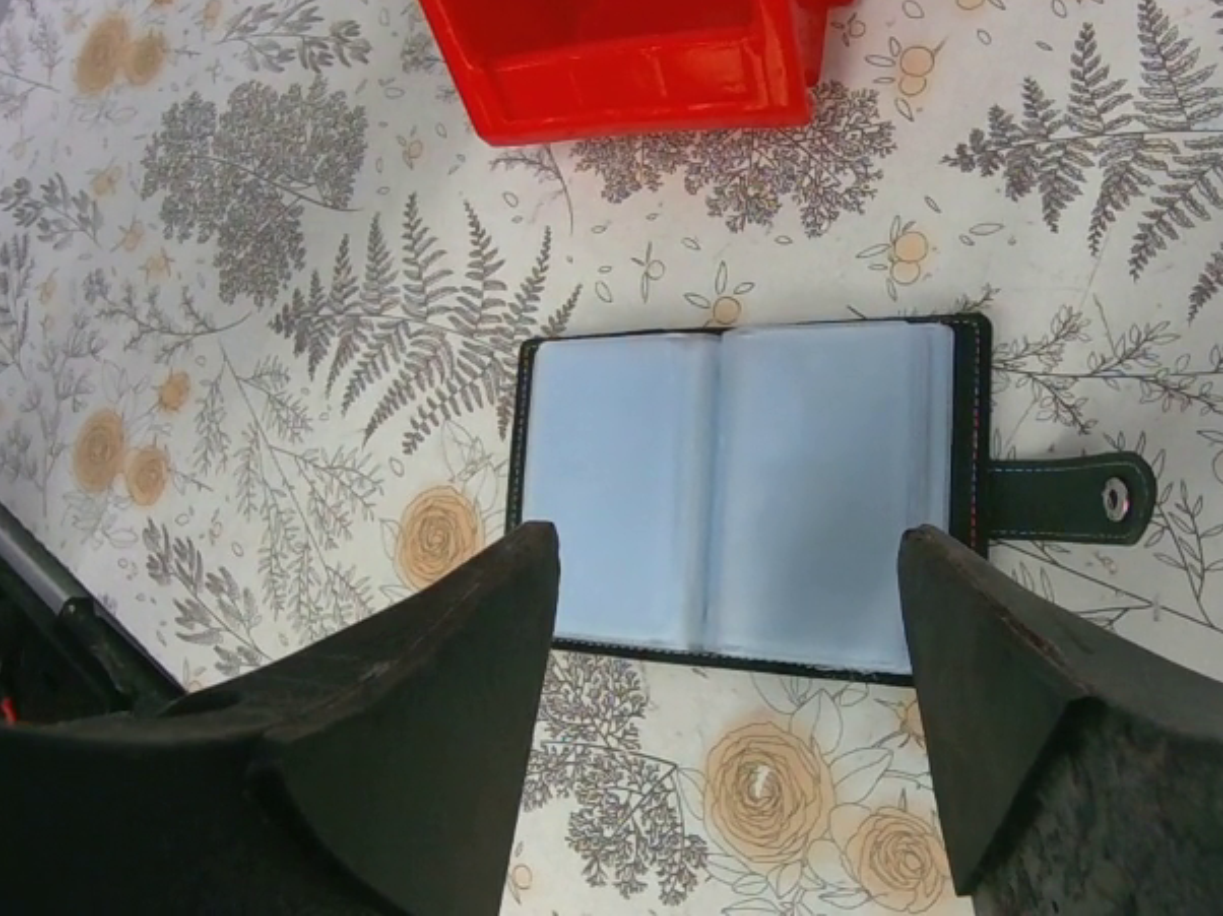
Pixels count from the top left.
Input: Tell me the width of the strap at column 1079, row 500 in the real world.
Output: 0.021 m
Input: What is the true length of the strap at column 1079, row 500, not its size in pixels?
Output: 0.041 m
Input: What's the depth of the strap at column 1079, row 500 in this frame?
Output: 0.225 m
